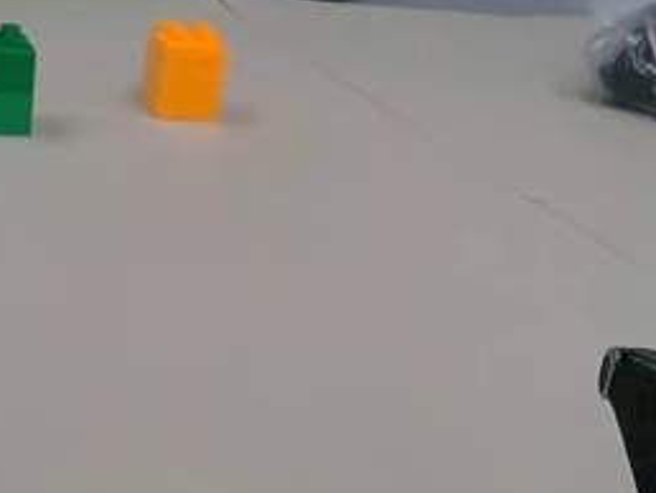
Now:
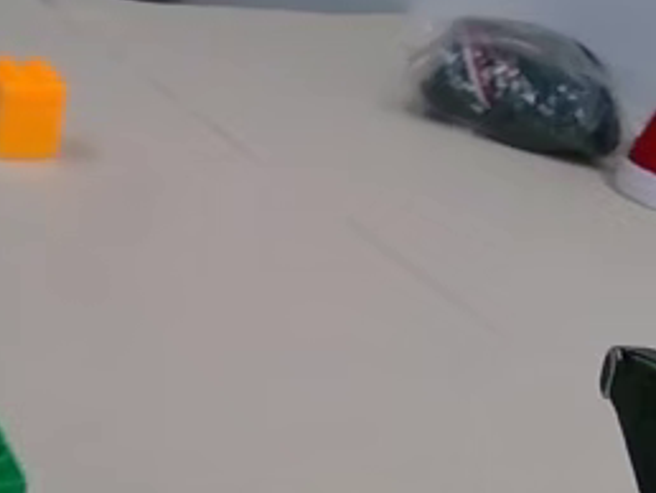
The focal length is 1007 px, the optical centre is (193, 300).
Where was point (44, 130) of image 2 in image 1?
[205, 90]
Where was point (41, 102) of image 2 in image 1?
[203, 60]
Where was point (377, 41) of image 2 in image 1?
[554, 37]
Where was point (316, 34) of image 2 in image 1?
[489, 30]
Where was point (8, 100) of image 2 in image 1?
[171, 57]
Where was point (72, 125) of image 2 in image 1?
[234, 94]
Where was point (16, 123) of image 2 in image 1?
[178, 81]
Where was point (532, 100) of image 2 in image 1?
out of view
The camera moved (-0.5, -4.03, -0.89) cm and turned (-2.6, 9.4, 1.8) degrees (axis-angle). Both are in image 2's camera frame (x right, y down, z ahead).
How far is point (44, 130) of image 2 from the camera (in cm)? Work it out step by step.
Match in image 1: (205, 90)
Lens distortion: small
Without the rotation = (205, 90) rotated by (2.6, -9.4, -1.8) degrees = (30, 41)
Disparity in y = 41 - 130 = -89 px
Pixels from centre = 41 - 300 = -259 px
Depth = (focal length * move down - pixels from centre * move ahead) / disparity = (1007 * (-4.03) - (-259) * (-0.89)) / (-89) = (-4058.21 - 230.51) / (-89) = -4288.72 / (-89) = 48.2 cm
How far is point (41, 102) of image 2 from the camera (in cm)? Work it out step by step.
Match in image 1: (203, 60)
Lens distortion: small
Without the rotation = (203, 60) rotated by (2.6, -9.4, -1.8) degrees = (27, 10)
Disparity in y = 10 - 102 = -92 px
Pixels from centre = 10 - 300 = -290 px
Depth = (focal length * move down - pixels from centre * move ahead) / disparity = (1007 * (-4.03) - (-290) * (-0.89)) / (-92) = (-4058.21 - 258.1) / (-92) = -4316.31 / (-92) = 46.9 cm
